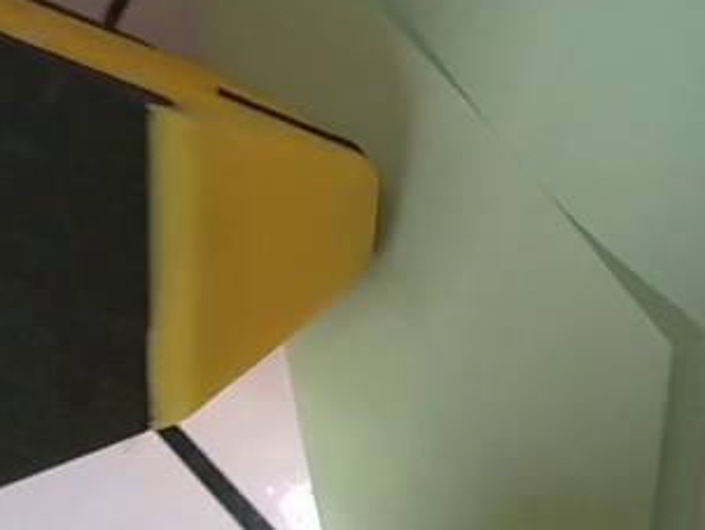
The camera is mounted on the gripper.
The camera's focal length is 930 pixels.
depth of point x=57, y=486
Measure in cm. approximately 15.3 cm
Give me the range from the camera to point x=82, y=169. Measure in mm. approximately 85 mm
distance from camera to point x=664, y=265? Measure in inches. approximately 4.3 in
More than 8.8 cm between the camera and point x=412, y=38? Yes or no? yes
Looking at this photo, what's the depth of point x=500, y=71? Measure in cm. approximately 11.9 cm
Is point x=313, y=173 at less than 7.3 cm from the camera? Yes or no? no
